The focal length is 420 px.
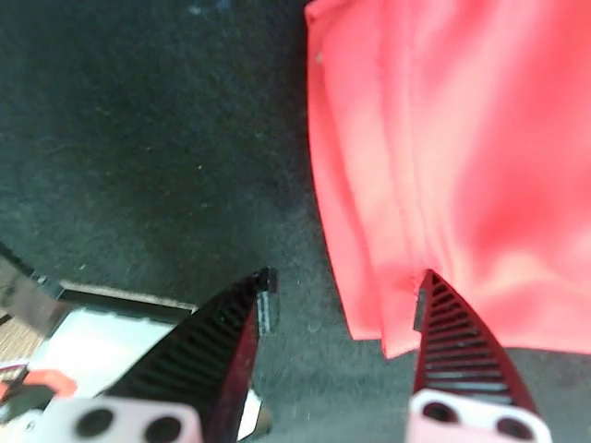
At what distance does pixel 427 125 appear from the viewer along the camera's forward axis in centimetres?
10.6

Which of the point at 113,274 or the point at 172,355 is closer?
the point at 172,355

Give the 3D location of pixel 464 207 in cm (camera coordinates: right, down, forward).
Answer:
(4.5, -0.4, 12.0)

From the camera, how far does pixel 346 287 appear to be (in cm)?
14.4

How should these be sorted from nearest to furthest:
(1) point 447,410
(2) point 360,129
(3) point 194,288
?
(1) point 447,410 → (2) point 360,129 → (3) point 194,288

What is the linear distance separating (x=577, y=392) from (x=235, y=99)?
0.532ft

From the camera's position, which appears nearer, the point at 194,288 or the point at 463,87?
the point at 463,87

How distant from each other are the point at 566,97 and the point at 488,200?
3.2cm

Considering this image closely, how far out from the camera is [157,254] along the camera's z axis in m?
0.151

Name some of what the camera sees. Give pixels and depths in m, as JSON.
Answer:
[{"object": "red cloth", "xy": [443, 138], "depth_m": 0.108}]

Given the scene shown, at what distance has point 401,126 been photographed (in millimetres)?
107

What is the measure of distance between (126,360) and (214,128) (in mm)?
118

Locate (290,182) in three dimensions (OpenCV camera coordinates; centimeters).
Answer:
(-0.5, -1.2, 12.3)

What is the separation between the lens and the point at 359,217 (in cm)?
12.6

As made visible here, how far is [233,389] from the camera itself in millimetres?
93

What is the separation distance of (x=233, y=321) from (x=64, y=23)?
0.284ft

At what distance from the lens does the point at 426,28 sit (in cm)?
9.3

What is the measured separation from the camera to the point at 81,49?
0.109 metres
